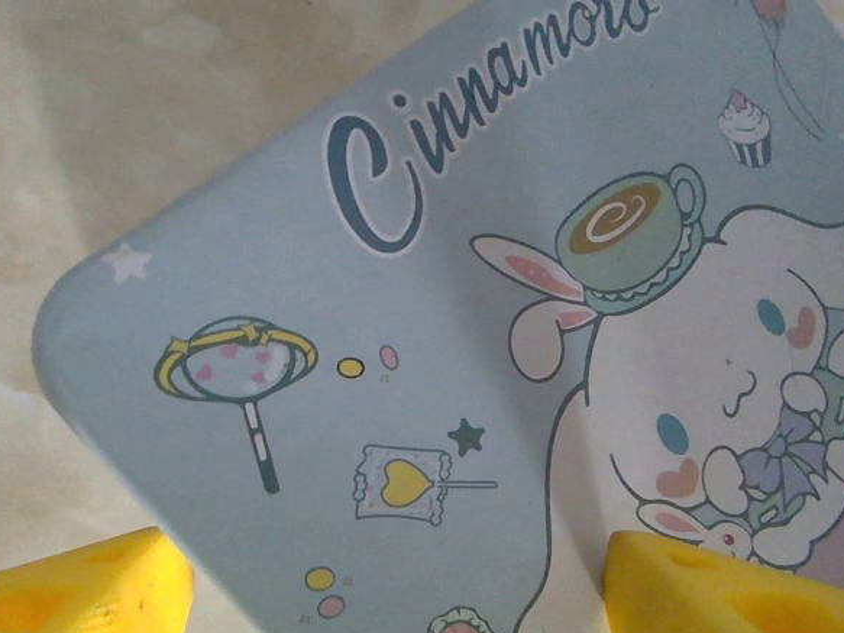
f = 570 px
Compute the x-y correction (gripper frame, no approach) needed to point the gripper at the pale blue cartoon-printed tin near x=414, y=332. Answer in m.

Right: 0.003 m, then up: 0.036 m

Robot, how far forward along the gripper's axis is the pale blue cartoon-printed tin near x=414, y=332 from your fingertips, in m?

~0.011 m

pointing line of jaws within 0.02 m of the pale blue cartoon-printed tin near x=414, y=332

No

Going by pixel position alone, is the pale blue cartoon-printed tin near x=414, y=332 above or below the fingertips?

Above

